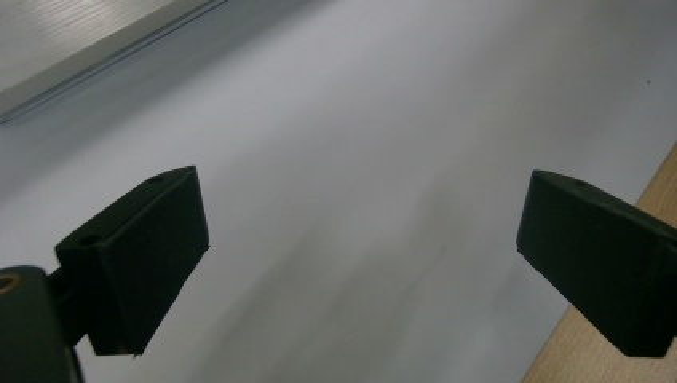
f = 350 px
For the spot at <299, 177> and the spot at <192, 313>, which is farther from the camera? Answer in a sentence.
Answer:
From the camera's viewpoint, the farther of the spot at <299, 177> and the spot at <192, 313> is the spot at <299, 177>.
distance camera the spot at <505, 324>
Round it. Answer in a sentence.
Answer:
The spot at <505, 324> is at a depth of 0.12 meters.
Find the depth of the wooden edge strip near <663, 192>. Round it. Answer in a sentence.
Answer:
Seen from the camera, the wooden edge strip near <663, 192> lies at a depth of 0.15 meters.
